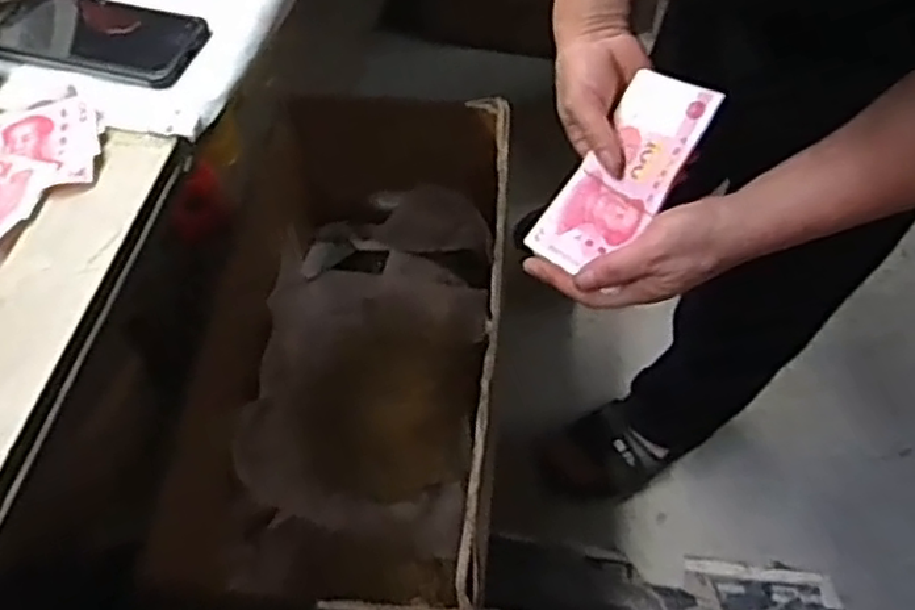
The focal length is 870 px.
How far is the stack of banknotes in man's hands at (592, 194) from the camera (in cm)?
62.3
